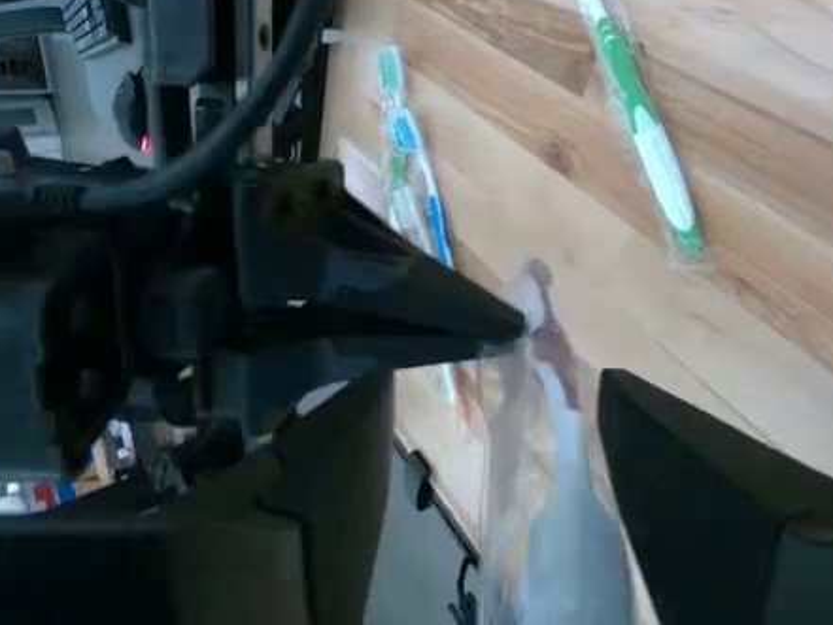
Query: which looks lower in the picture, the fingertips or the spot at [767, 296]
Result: The fingertips are lower in the picture.
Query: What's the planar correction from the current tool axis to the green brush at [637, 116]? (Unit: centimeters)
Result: Go 8.4 cm to the right and 3.0 cm up.
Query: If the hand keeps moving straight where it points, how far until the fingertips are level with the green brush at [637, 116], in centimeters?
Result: 20.5 cm or so.
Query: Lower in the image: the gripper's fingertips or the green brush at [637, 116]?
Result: In the image, the gripper's fingertips appear lower than the green brush at [637, 116].
